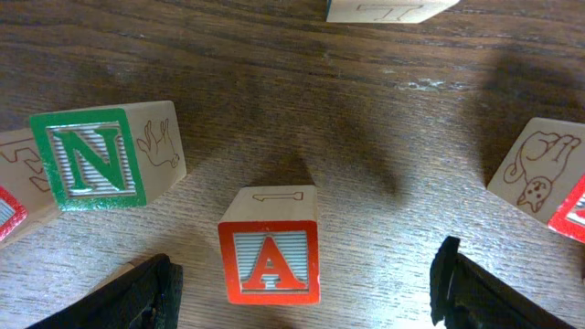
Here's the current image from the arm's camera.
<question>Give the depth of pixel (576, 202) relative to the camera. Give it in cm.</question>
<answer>about 8 cm</answer>
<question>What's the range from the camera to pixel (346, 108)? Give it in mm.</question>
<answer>about 107 mm</answer>
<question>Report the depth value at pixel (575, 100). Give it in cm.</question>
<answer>about 10 cm</answer>
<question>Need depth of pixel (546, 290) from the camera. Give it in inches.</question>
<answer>about 5 in</answer>
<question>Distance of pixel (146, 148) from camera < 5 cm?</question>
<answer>no</answer>
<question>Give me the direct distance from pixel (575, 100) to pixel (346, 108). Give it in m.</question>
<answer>about 0.08 m</answer>
